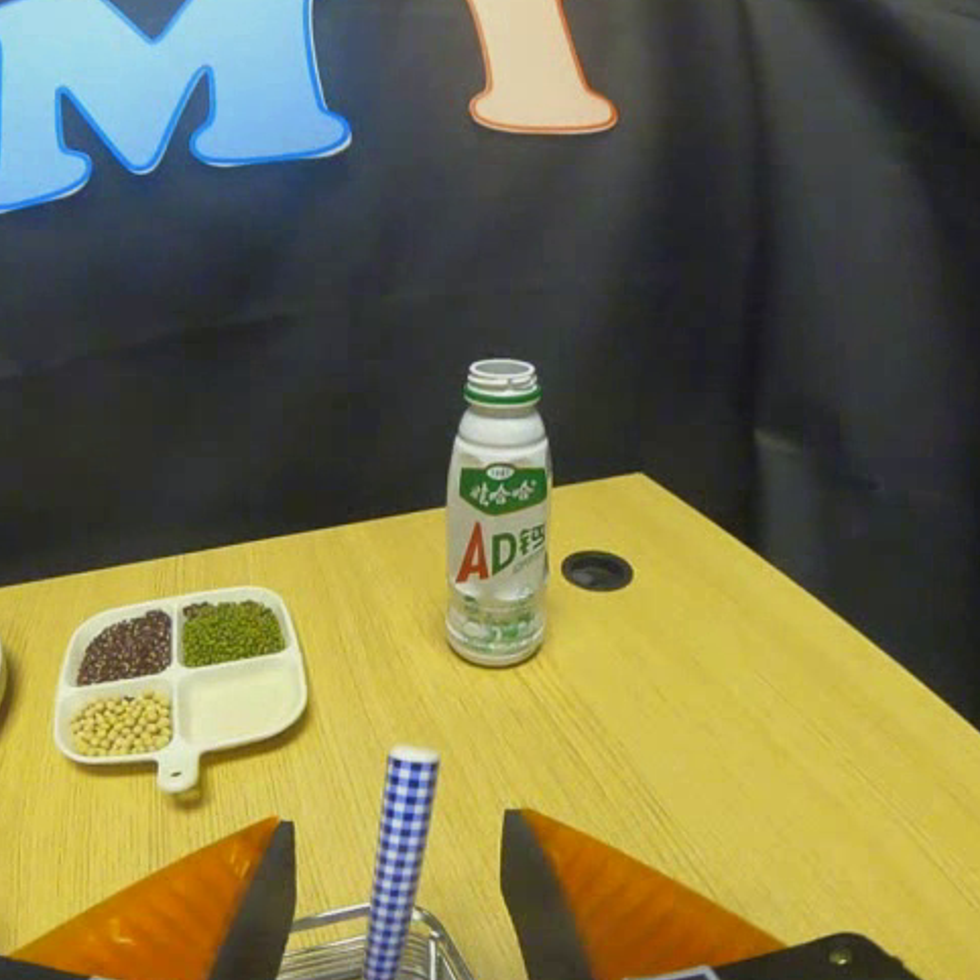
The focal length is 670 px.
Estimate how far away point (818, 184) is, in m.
0.512
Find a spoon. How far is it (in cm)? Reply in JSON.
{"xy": [393, 895], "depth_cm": 13.0}
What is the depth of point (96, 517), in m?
0.583
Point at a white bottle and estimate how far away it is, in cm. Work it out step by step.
Position in the image: (501, 519)
Endpoints: (445, 512), (549, 513)
Apparent size = √((549 − 445)² + (513 − 512)²) = 104 px
Actual size ≈ 5.2 cm
Distance = focal length × actual size ÷ apparent size = 670 × 5.2 ÷ 104 = 33.5 cm
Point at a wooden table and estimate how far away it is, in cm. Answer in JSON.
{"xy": [769, 765], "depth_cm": 28.4}
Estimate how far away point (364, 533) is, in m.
0.553
